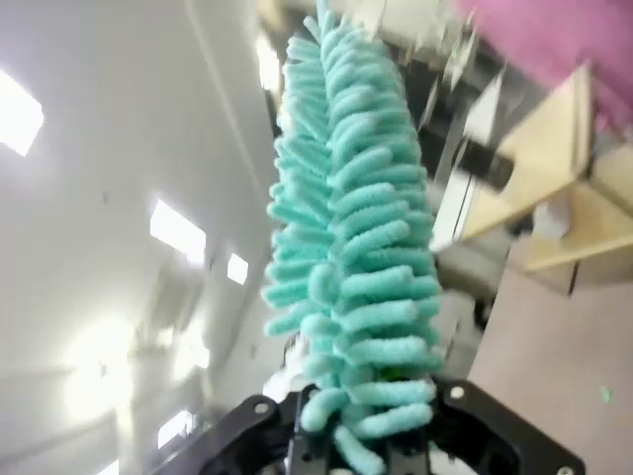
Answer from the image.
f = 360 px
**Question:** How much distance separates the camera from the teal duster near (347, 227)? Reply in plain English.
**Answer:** In camera coordinates, the teal duster near (347, 227) has a depth of 0.11 m.

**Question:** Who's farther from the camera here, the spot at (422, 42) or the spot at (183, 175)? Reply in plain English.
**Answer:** Ranking the spot at (422, 42) and the spot at (183, 175) by depth, the farther comes out as the spot at (422, 42).

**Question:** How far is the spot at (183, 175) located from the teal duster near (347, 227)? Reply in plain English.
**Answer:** The 3D distance between the spot at (183, 175) and the teal duster near (347, 227) comes to 2.31 m.

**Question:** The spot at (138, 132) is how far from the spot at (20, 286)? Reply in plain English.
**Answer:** The direct distance between the spot at (20, 286) and the spot at (138, 132) works out to 1.01 m.

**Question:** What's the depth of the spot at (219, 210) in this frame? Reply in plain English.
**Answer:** Looking through the camera, the spot at (219, 210) is about 2.75 m away.

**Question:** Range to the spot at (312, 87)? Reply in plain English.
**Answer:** The depth at the spot at (312, 87) is 0.13 m.

